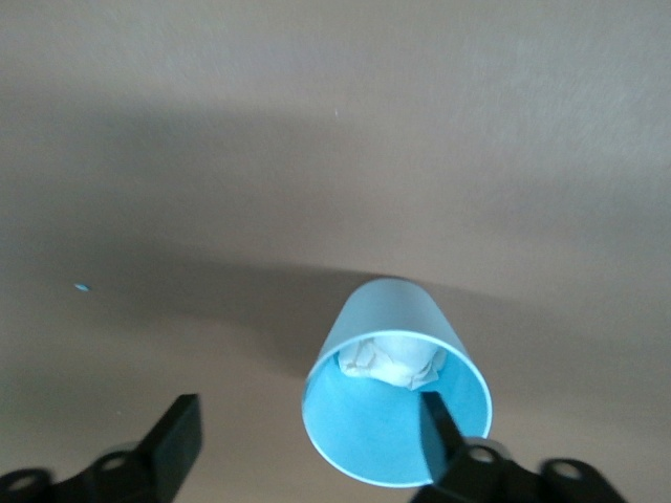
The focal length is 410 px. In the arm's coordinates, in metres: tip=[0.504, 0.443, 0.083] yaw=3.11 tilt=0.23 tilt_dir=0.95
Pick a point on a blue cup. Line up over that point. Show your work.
Blue cup: pixel (394, 430)
Spot straight below the gripper: (314, 388)
Error right in the image ≈ 0.035 m
Error up in the image ≈ -0.035 m
Image right, in the arm's axes = (cos(yaw), sin(yaw)) = (cos(3.11), sin(3.11)) = (-1.000, 0.032)
Image up, in the arm's axes = (-sin(yaw), cos(yaw)) = (-0.032, -1.000)
Move = error right × image right + error up × image up = 0.035 × (-1.000, 0.032) + (-0.035) × (-0.032, -1.000) = (-0.034, 0.036) m
New position = tip + move = (0.504, 0.443) + (-0.034, 0.036) = (0.470, 0.479) m
Length of the move = √((-0.034)² + 0.036²) = 0.050 m
Lined up to begin with (within 0.02 m)? 0.050 ≥ 0.02, so no
